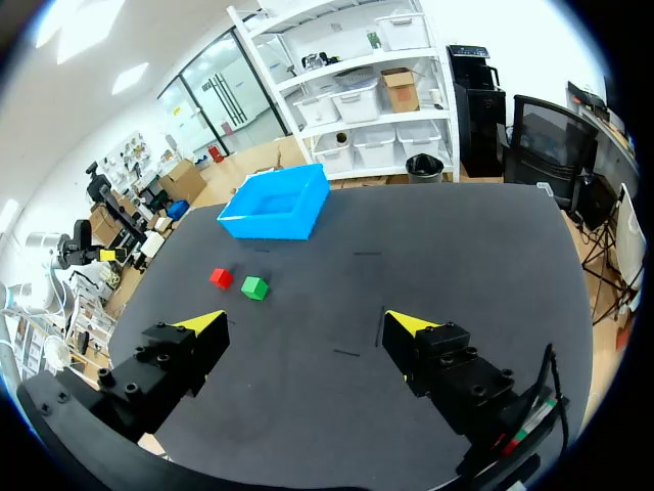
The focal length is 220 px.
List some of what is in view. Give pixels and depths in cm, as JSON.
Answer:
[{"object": "red cube", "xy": [221, 277], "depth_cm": 40.2}]

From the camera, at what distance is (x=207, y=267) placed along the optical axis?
0.483 meters

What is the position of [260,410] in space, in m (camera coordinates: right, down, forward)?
(-0.076, 0.238, 0.222)

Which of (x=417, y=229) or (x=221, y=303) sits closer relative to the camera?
(x=417, y=229)

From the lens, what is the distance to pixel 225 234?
1.793ft

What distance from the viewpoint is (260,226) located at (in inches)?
17.12

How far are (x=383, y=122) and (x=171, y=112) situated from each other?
14.897 feet

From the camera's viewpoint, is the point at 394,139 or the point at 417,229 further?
the point at 394,139

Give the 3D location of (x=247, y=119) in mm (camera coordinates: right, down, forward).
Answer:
(-1191, -2129, 3291)

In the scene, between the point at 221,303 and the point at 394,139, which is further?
the point at 394,139

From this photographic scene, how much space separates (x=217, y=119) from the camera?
335.4 cm

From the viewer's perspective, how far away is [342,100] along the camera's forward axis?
1.112 meters

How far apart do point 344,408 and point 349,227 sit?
300 millimetres

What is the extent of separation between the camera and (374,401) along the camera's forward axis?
0.629 feet

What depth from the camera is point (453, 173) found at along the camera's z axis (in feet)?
4.125

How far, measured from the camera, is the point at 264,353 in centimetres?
28.7

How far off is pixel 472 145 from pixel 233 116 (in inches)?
146.04

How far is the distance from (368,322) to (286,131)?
361.8 cm
